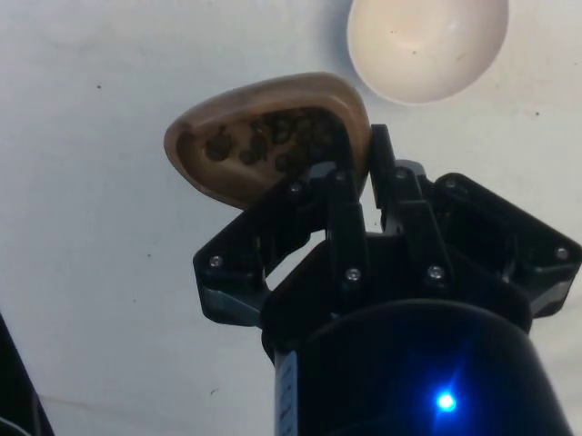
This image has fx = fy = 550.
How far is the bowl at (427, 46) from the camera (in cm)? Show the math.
Real size ~ 11.4 cm
Edge pixels: (349, 52), (498, 52)
Size in the image = 498 - 349 = 149 px
Distance = focal length * real size / size in the image = 550 * 11.4 / 149 = 42.1 cm
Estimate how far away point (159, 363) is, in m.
0.685
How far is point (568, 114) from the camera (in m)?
0.500
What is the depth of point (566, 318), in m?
0.632
